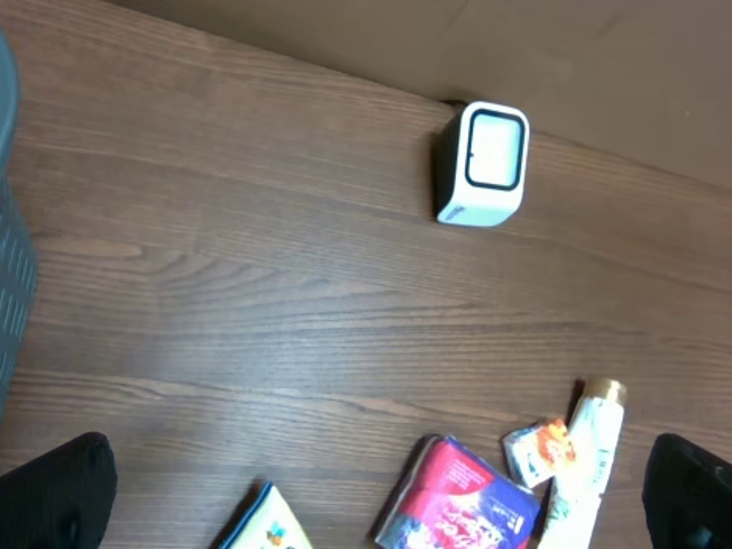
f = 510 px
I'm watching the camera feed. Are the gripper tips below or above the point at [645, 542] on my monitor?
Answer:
above
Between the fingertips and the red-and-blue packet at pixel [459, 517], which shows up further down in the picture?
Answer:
the red-and-blue packet at pixel [459, 517]
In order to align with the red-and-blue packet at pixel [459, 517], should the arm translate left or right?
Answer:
right
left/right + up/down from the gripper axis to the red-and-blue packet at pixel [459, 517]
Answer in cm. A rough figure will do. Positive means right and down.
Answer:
8, 34
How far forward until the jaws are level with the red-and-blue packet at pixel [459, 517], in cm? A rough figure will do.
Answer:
26
